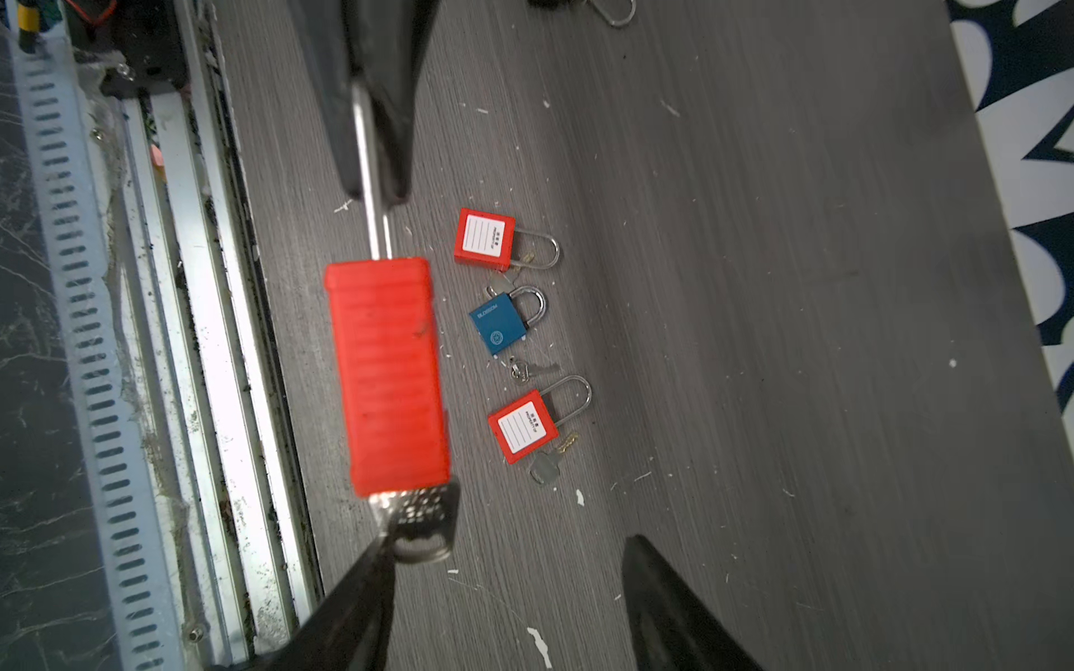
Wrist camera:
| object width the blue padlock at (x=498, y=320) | 3.6 centimetres |
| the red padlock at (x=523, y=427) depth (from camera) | 29.2 centimetres |
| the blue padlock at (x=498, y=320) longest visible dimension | 6.5 centimetres |
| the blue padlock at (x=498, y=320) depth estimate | 30.2 centimetres |
